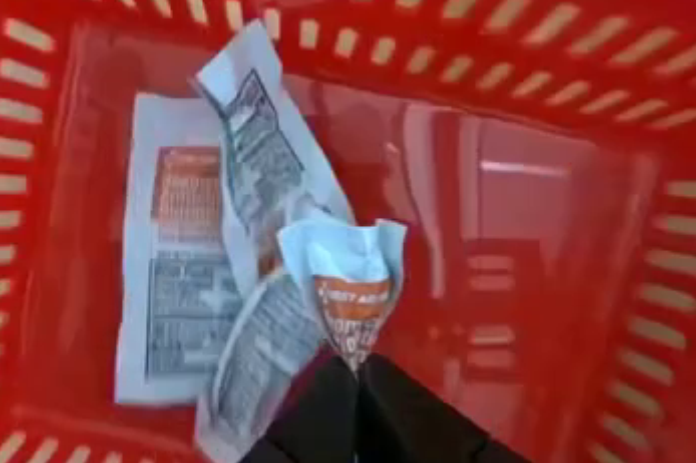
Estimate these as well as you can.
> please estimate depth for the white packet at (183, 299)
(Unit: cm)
about 13.2 cm
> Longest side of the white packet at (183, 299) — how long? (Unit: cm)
about 6.2 cm
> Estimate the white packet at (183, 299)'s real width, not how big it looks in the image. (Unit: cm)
about 2.1 cm
